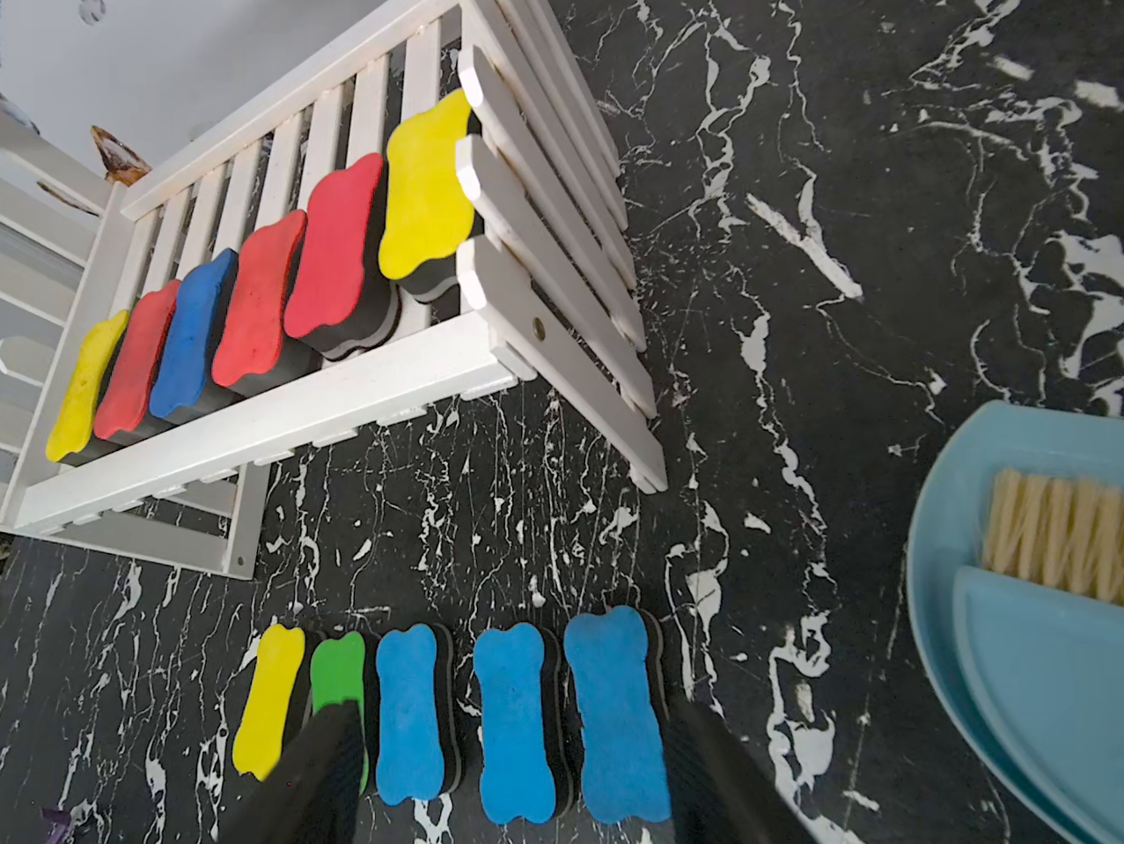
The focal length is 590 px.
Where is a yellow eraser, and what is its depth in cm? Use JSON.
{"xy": [74, 428], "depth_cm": 27.2}
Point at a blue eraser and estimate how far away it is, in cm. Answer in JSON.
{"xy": [607, 641], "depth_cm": 24.7}
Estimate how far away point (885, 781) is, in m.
0.203
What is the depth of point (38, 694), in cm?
48.2
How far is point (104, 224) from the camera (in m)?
0.366
